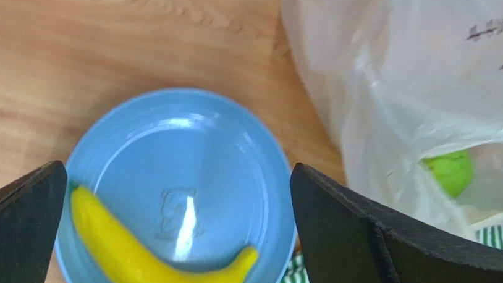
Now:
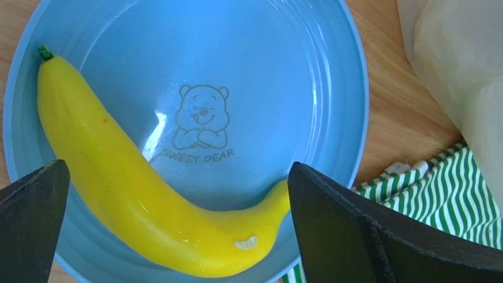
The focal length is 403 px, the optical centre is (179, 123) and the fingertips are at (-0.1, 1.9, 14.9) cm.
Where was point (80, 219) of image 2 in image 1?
out of view
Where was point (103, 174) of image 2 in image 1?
[111, 255]
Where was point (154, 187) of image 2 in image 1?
[146, 259]
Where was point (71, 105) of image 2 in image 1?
[89, 214]
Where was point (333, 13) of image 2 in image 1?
[260, 133]
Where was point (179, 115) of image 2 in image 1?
[163, 210]
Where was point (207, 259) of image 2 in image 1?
out of view
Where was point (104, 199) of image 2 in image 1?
[115, 271]
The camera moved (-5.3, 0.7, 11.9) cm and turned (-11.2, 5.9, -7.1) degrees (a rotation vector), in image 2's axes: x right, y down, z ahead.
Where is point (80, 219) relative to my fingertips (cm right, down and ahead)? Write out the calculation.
Same point in image 1: out of view, so can't triangulate
Depth by eye ≈ 19.3 cm
Right of the camera = (x − centre x) × depth / focal length = (80 − 179) × 19.3 / 403 = -4.7 cm
Down from the camera = (y − centre y) × depth / focal length = (219 − 123) × 19.3 / 403 = 4.6 cm
Offset = (right, down, depth) − fingertips = (-4.7, 4.6, 19.3) − (-0.1, 1.9, 14.9) = (-4.6, 2.7, 4.4) cm
Is that point where the fingertips would close? no
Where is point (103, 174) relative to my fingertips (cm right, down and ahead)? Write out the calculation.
Same point in image 1: (111, 255)
Lens distortion: small
Corrected for the turn = (111, 255) rotated by (11.2, -5.9, 7.1) degrees = (60, 163)
Shift in x = 60 − 103 = -43 px
Pixels from centre = 60 − 179 = -119 px
Depth = (focal length × move right − pixels from centre × move ahead) / shift = (403 × (-5.3) − (-119) × 11.9) / (-43) = (-2135.9 − (-1416.1)) / (-43) = -719.8 / (-43) = 16.7 cm
Right of the camera = (x − centre x) × depth / focal length = (103 − 179) × 16.7 / 403 = -3.1 cm
Down from the camera = (y − centre y) × depth / focal length = (174 − 123) × 16.7 / 403 = 2.1 cm
Offset = (right, down, depth) − fingertips = (-3.1, 2.1, 16.7) − (-0.1, 1.9, 14.9) = (-3.0, 0.2, 1.8) cm
Is that point where the fingertips would close? maybe
